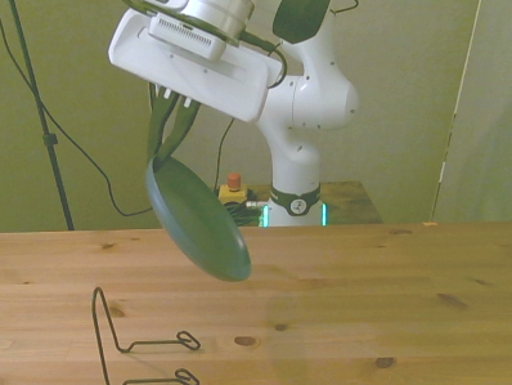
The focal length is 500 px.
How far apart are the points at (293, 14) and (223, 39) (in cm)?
11.6
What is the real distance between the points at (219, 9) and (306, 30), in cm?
15.5
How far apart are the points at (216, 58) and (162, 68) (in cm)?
6.7
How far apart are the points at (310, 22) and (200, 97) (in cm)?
18.7
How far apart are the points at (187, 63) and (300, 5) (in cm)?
16.8
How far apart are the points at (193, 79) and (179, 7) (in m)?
0.078
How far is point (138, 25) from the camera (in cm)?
60.1
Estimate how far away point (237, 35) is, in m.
0.588
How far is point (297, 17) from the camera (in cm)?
64.1
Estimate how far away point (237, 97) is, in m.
0.598
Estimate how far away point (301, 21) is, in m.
0.647
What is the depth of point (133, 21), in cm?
59.9
